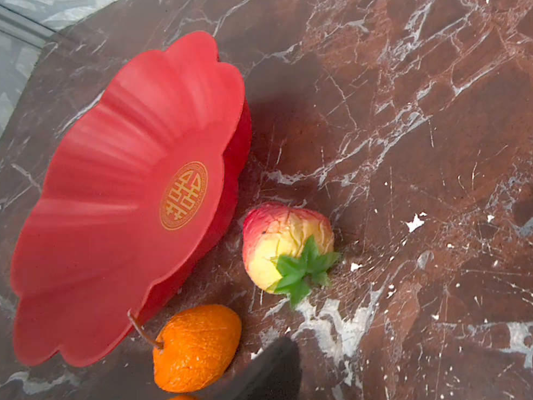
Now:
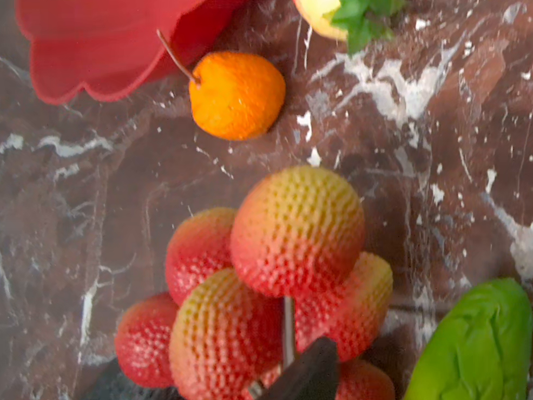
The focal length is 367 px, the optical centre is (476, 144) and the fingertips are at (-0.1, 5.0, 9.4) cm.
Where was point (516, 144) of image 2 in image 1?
[430, 383]
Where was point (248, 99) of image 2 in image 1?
[205, 355]
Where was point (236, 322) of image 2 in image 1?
out of view
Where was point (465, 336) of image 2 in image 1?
out of view
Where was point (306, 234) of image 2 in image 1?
out of view
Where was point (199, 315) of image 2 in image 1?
out of view
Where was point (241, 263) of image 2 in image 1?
out of view
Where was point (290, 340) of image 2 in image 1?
out of view
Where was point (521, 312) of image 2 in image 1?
out of view
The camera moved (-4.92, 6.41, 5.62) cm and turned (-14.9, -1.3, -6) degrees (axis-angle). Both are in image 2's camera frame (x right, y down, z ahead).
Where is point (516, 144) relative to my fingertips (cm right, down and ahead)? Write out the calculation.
In image 1: (430, 383)
Lens distortion: small, but non-square pixels can throw off triangulation
Depth by eye ~ 17.2 cm
Right of the camera = (x - centre x) * depth / focal length = (516 - 476) * 17.2 / 367 = 1.9 cm
Down from the camera = (y - centre y) * depth / focal length = (144 - 144) * 17.2 / 367 = 0.0 cm
From the fingertips = (right, down, depth) - fingertips = (1.9, 0.0, 17.2) - (-0.1, 5.0, 9.4) = (2.0, -5.0, 7.8) cm
Between the fingers? no
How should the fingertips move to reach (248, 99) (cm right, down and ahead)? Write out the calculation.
In image 1: (205, 355)
Lens distortion: small, but non-square pixels can throw off triangulation
Depth by eye ~ 20.2 cm
Right of the camera ~ -12.6 cm
Down from the camera ~ -2.3 cm
From the fingertips = (right, down, depth) - fingertips = (-12.6, -2.3, 20.2) - (-0.1, 5.0, 9.4) = (-12.5, -7.3, 10.8) cm
Between the fingers? no
